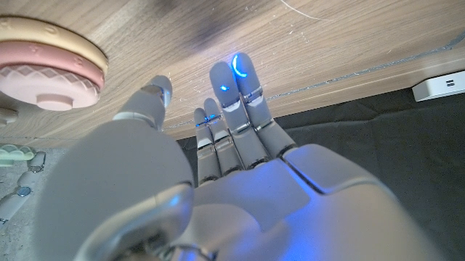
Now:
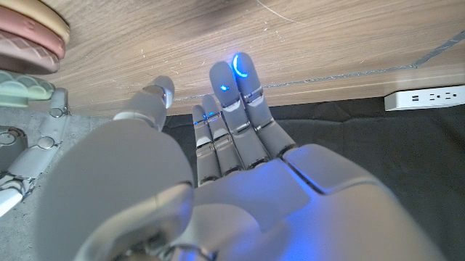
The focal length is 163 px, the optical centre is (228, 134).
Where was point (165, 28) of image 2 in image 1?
[193, 47]
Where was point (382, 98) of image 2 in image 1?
[409, 89]
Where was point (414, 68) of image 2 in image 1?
[447, 50]
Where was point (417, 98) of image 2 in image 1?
[452, 82]
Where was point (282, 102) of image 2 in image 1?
[301, 108]
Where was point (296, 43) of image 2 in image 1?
[321, 42]
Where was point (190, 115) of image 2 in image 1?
hidden
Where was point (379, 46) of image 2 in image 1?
[409, 31]
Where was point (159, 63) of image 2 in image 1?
[183, 84]
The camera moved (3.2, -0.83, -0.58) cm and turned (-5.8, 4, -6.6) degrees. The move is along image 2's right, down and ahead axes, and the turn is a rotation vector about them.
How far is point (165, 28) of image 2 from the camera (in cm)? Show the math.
In image 1: (193, 47)
Lens distortion: small, but non-square pixels can throw off triangulation
Depth: about 19.8 cm
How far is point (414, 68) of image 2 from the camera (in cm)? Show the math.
In image 1: (447, 50)
Lens distortion: small, but non-square pixels can throw off triangulation
Depth: about 32.0 cm
